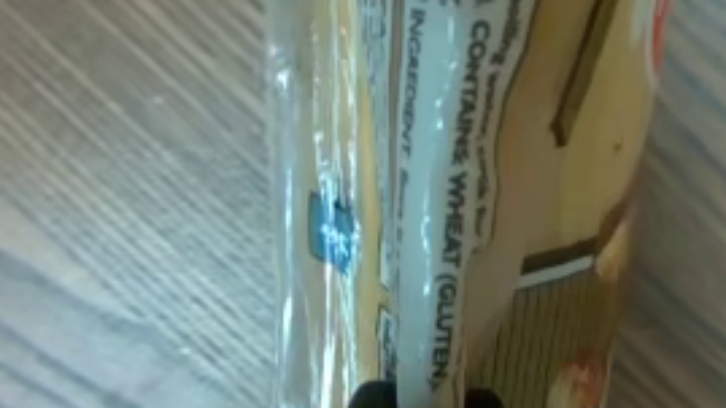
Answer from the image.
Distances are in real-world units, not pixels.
the point at (646, 271) ↔ the point at (632, 185) distance	2 cm.
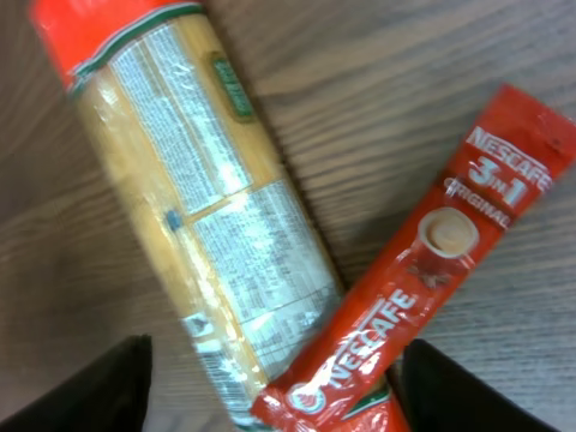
the point at (105, 246) ↔ the point at (129, 376) distance	19 cm.
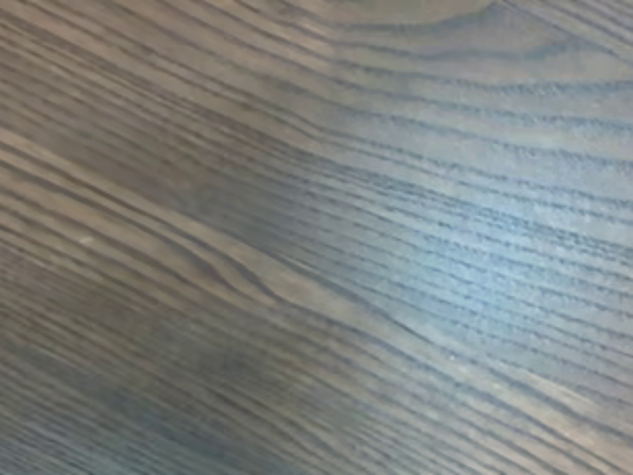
the point at (233, 147) ↔ the point at (387, 332) distance	9 cm.
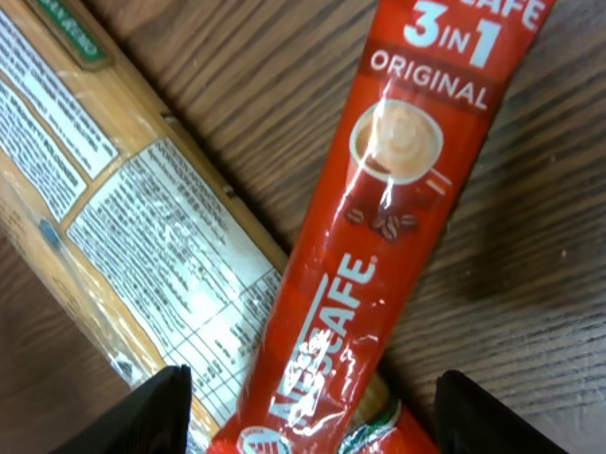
the point at (371, 18) ↔ the point at (125, 352) distance	12 cm.
